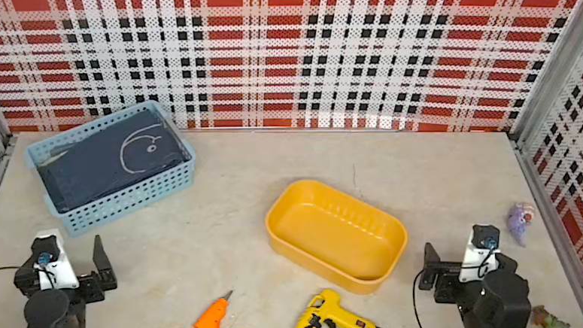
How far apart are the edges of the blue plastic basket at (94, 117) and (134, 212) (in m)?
0.23
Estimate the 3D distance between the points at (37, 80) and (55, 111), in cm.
8.5
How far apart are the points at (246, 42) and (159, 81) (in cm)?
21.4
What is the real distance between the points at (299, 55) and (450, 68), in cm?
32.6
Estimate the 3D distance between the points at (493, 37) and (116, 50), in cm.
75.7
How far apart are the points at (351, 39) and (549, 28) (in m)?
0.38
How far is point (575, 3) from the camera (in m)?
1.03
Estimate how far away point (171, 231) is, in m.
1.07
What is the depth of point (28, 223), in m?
1.10
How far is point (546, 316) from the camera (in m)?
0.94
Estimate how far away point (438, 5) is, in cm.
104.6
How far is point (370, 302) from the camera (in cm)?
98.0
